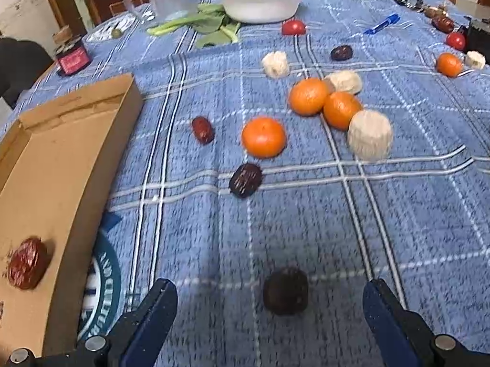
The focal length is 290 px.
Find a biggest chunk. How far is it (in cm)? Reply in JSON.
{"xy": [370, 135], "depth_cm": 19.4}
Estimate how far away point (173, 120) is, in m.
0.27
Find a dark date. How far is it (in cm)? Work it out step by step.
Location: (285, 291)
Edges: (262, 291), (308, 291)
Apparent size = 308 − 262 = 46 px
True size ≈ 2.4 cm
Depth = focal length × true size ÷ apparent size = 290 × 2.4 ÷ 46 = 15.1 cm
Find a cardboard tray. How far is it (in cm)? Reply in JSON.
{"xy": [81, 149], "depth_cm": 25.9}
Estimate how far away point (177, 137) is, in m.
0.25
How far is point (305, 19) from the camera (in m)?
0.39
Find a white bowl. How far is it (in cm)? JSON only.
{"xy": [260, 0], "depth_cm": 33.8}
